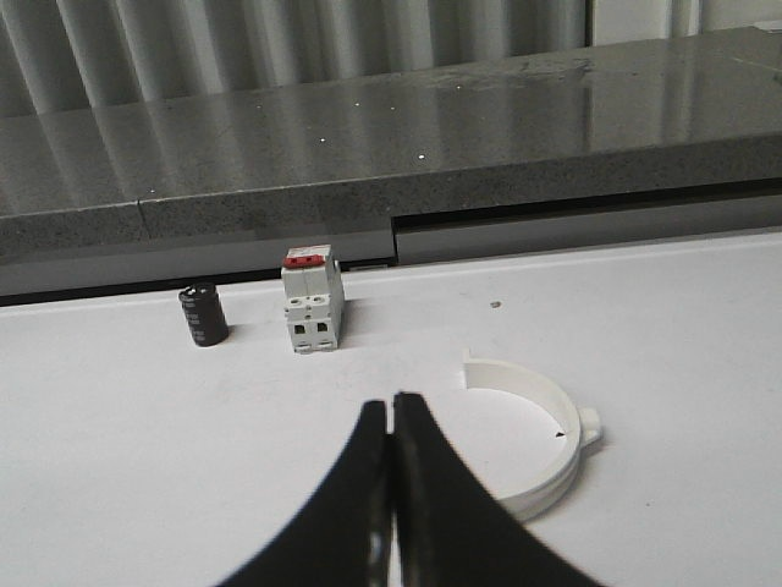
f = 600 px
the small black cylinder near (199, 300) maximum length ... 5 cm
